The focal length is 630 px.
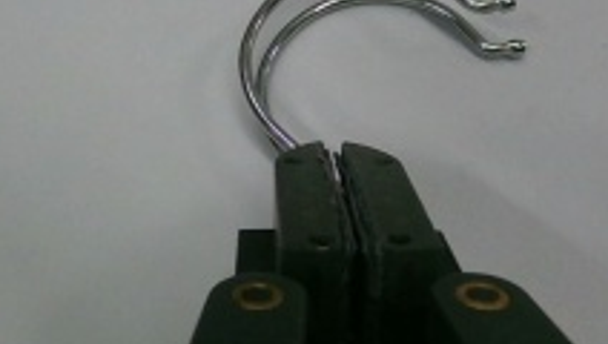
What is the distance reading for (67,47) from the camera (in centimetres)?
13.2

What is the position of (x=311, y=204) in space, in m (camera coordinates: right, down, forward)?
(0.001, 0.004, 0.082)

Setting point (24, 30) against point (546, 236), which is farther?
point (24, 30)

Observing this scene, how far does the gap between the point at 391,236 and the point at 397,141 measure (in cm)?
4.5

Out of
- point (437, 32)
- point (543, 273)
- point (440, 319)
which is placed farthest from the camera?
point (437, 32)

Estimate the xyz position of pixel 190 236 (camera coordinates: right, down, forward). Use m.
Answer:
(-0.021, 0.012, 0.112)

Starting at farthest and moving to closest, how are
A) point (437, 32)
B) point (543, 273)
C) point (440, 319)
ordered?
point (437, 32), point (543, 273), point (440, 319)

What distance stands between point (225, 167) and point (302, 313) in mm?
57

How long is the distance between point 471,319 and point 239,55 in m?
0.079

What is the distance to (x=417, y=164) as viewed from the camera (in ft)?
0.377

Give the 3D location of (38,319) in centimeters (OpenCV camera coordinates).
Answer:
(-4.7, 2.6, 10.8)

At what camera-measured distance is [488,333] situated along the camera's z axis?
0.062 m

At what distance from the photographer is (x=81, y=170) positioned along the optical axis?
0.392 feet

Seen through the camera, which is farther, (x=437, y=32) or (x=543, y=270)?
(x=437, y=32)

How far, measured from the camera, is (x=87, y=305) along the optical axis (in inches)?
4.28

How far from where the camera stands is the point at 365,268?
0.076 meters

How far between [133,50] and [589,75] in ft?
0.299

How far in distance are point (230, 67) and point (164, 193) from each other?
0.097 ft

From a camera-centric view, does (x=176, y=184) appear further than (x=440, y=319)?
Yes

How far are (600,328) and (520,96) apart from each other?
44mm

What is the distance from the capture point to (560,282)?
10.4cm

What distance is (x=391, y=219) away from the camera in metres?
0.077

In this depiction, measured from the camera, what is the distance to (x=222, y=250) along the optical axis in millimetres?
111
